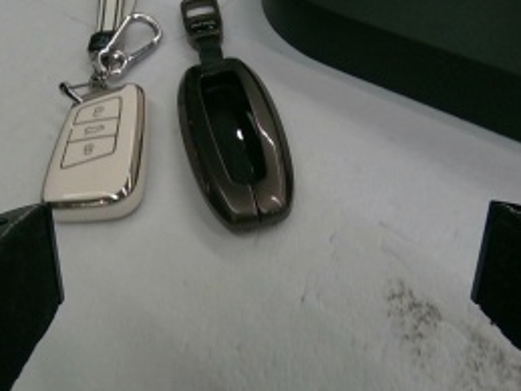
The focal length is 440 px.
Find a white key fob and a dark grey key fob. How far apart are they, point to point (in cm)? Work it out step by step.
White key fob: pixel (95, 172), depth ≈ 17.3 cm
Dark grey key fob: pixel (232, 132), depth ≈ 18.1 cm
Gap across the image ≈ 5.7 cm
Depth gap = 18.1 - 17.3 = 0.8 cm
Straight-line distance = sqrt(gap across the image^2 + depth gap^2) = sqrt(5.7^2 + 0.8^2) = 5.8 cm
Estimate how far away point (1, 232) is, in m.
0.08
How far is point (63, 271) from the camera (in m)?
0.17
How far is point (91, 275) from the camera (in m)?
0.16
